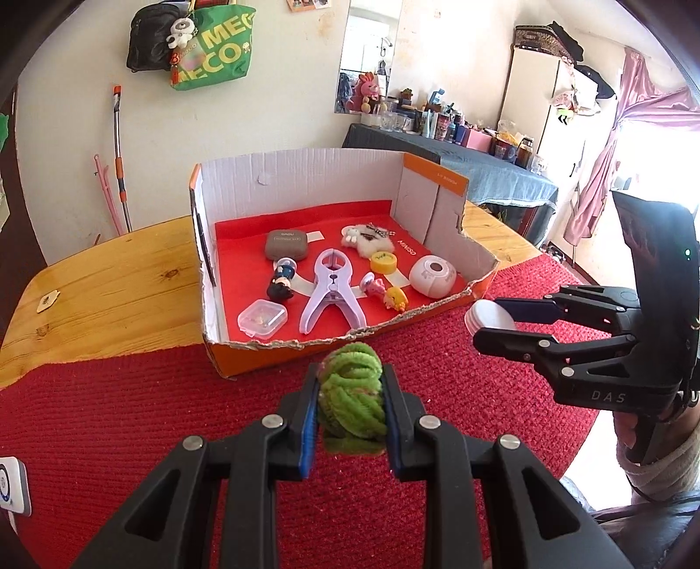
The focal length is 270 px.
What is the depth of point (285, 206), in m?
0.32
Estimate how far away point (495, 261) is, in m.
0.25
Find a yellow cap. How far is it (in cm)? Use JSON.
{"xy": [383, 263], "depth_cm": 28.7}
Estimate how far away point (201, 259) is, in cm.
20.3
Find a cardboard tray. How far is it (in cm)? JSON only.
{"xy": [426, 194], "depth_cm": 32.4}
